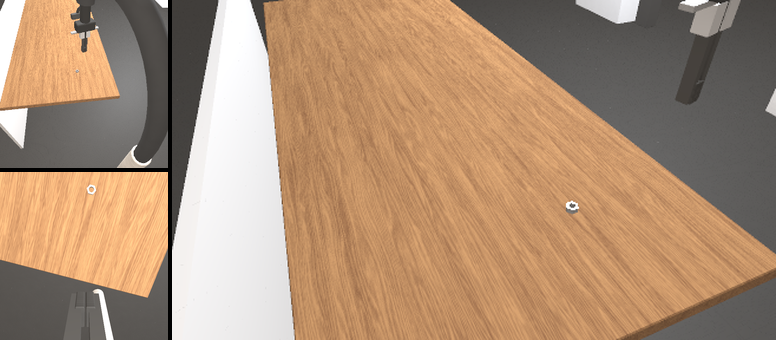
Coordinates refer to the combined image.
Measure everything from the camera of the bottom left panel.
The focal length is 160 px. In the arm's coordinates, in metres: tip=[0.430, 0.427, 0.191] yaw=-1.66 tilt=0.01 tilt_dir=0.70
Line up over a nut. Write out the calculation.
Nut: pixel (92, 186)
Spot straight below the gripper: (86, 245)
Gap right in the picture ≈ 0.015 m
Gap up in the picture ≈ 0.141 m
Picture right, in the arm's axes = (cos(yaw), sin(yaw)) = (cos(-1.66), sin(-1.66)) = (-0.089, -0.996)
Picture up, in the arm's axes = (-sin(yaw), cos(yaw)) = (0.996, -0.089)
Move = gap right × picture right + gap up × picture up = 0.015 × (-0.089, -0.996) + 0.141 × (0.996, -0.089) = (0.139, -0.027) m
Goal = tip + move = (0.430, 0.427) + (0.139, -0.027) = (0.569, 0.400) m
Length of the move = √(0.139² + (-0.027)²) = 0.142 m
Lined up already (within 0.02 m)? 0.142 ≥ 0.02, so no
